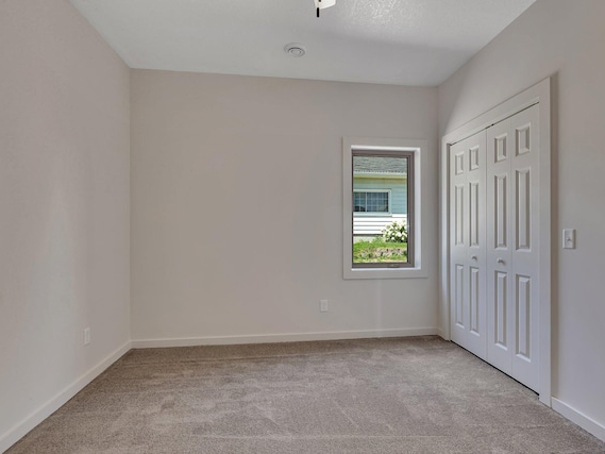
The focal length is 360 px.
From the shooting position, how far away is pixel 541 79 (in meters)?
2.37

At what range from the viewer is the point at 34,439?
6.68ft

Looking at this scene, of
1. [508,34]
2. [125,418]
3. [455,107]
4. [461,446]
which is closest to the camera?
[461,446]

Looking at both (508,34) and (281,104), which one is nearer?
(508,34)

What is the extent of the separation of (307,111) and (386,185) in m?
1.19

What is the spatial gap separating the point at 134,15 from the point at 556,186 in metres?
3.18

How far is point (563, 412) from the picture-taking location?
215cm

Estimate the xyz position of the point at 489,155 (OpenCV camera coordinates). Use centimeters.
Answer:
(158, -60, 296)

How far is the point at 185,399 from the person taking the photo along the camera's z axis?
2.48 meters

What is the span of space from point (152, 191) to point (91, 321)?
1316 mm

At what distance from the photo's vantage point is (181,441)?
1.98 meters

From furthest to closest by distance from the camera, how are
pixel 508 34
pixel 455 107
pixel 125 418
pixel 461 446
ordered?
1. pixel 455 107
2. pixel 508 34
3. pixel 125 418
4. pixel 461 446

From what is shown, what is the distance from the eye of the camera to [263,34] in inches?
114

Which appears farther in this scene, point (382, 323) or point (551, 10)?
point (382, 323)

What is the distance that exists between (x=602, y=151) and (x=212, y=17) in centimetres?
271

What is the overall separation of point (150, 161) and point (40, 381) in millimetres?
2081

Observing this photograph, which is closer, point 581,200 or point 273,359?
point 581,200

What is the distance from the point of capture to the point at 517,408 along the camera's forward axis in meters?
2.24

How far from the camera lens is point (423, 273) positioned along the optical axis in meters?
3.87

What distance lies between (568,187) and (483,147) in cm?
101

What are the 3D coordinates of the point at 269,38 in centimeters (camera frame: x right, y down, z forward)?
(-27, -155, 297)

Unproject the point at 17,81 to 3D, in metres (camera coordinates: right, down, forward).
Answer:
(-1.55, -0.80, 2.02)

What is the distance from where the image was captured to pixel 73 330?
101 inches
